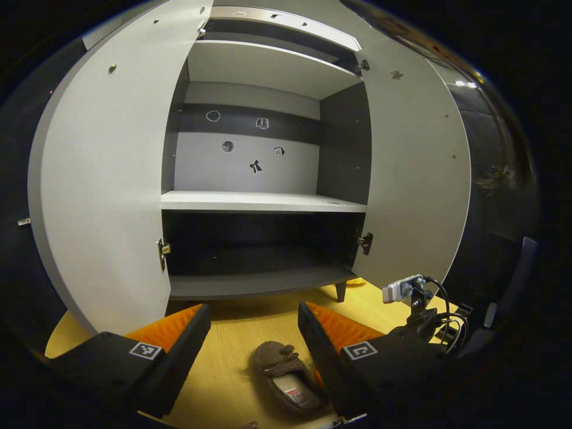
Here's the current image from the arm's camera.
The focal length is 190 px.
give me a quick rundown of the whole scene A fisheye view shows an open cabinet with pale doors and empty shelves, with a few small dark and outlined marks on its back panel. A brown shoe lies on the yellowish wood-look floor in front, between two black and orange gripper fingers with square markers. A small grey device with cables sits off to the right.
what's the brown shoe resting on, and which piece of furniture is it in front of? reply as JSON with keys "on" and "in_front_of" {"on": "floor", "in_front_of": "cabinet"}
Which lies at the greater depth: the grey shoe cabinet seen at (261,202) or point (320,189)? point (320,189)
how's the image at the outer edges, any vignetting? Yes, dark fisheye vignetting
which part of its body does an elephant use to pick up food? An elephant picks up food with its trunk.
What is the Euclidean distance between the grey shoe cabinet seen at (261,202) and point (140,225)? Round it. 22cm
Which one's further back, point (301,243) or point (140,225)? point (301,243)
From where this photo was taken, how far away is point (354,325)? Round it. 10cm
